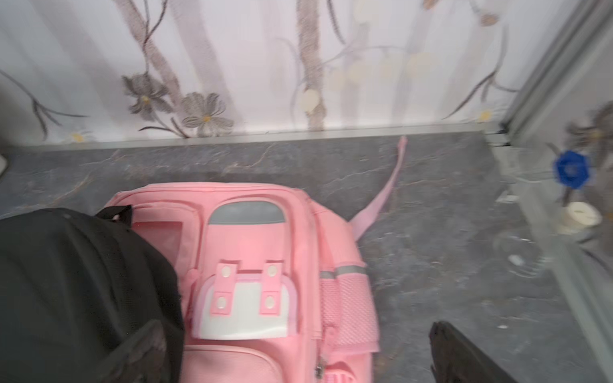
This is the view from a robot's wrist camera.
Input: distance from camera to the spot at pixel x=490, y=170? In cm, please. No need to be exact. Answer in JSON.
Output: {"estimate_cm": 44}
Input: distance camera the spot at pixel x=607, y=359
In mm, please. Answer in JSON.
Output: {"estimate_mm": 312}
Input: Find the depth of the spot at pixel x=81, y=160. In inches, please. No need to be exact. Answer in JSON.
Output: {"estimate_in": 21}
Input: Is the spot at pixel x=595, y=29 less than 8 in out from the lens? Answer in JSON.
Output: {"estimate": false}
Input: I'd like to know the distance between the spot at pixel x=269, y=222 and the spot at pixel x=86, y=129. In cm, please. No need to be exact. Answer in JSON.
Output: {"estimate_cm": 46}
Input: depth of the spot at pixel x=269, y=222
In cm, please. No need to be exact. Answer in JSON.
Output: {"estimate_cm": 36}
